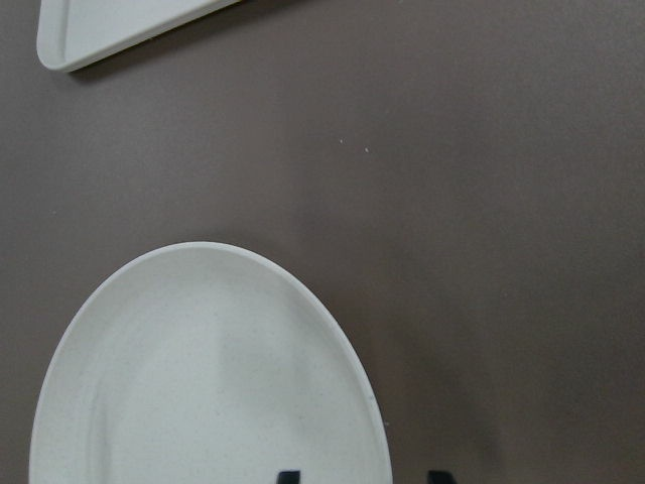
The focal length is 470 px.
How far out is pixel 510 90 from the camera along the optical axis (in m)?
0.193

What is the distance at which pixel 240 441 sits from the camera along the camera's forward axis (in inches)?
8.50

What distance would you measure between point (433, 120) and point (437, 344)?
97 millimetres

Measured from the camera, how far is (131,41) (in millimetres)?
298

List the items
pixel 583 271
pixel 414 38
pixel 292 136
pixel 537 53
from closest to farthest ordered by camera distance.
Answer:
pixel 583 271
pixel 537 53
pixel 414 38
pixel 292 136

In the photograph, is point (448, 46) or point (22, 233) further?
point (22, 233)

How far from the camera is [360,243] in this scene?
0.693 feet

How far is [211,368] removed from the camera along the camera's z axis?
229 mm

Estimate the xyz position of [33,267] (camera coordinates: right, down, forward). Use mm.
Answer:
(-196, 18, 314)

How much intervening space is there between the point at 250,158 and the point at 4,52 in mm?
282

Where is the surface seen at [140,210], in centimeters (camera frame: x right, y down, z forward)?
(-10.9, -1.8, 27.8)

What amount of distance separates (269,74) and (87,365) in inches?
7.30

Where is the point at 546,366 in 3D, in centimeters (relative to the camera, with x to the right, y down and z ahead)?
(8.1, 4.6, 17.0)

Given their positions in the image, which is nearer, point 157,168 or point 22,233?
point 157,168

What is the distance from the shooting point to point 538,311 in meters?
0.174

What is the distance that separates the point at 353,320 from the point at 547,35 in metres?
0.144

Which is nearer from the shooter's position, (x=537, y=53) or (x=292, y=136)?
(x=537, y=53)

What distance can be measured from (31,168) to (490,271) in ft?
1.050

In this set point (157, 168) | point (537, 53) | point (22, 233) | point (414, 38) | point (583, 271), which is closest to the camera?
point (583, 271)

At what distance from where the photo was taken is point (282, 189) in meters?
0.235

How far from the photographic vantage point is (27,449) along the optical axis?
287 mm

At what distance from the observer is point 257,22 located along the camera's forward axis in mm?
262

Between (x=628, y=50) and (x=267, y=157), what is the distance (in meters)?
0.162
